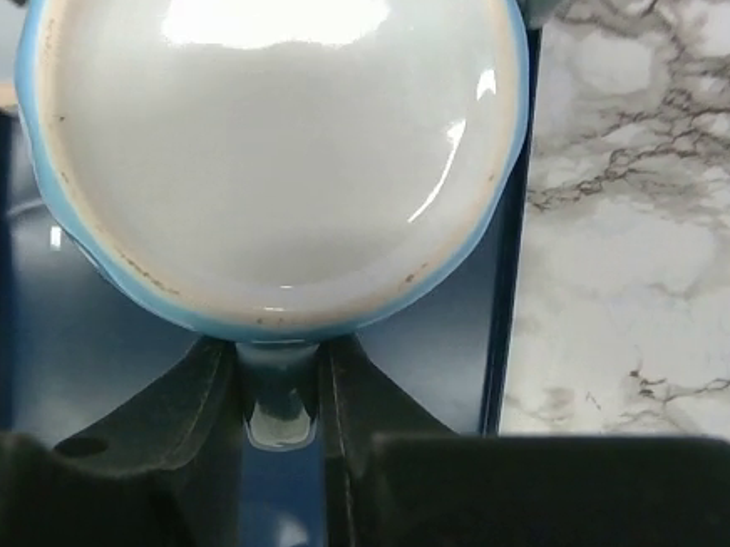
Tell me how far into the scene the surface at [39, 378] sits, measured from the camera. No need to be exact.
It's roughly 27 cm from the lens.

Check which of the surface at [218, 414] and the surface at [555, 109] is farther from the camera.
It's the surface at [555, 109].

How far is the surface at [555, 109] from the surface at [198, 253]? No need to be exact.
My estimate is 21 cm.

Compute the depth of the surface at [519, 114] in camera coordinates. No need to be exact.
Approximately 10 cm.

